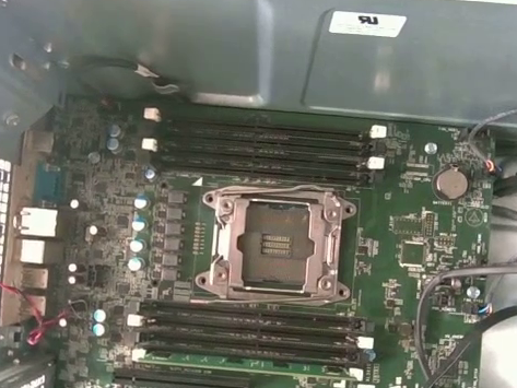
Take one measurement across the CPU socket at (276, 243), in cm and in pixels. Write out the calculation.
Actual size ≈ 8.4 cm
Opposite edges: (213, 239), (339, 247)
Size in pixels = √((339 − 213)² + (247 − 239)²) = 126 px
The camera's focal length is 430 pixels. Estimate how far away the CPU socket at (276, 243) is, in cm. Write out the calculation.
Depth = focal length × actual size ÷ size in pixels = 430 × 8.4 ÷ 126 = 28.7 cm
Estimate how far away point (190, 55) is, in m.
0.232
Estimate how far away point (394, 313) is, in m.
0.289
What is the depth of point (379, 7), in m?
0.171
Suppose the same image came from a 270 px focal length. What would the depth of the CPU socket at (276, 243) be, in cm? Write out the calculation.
Depth = focal length × actual size ÷ size in pixels = 270 × 8.4 ÷ 126 = 18.0 cm
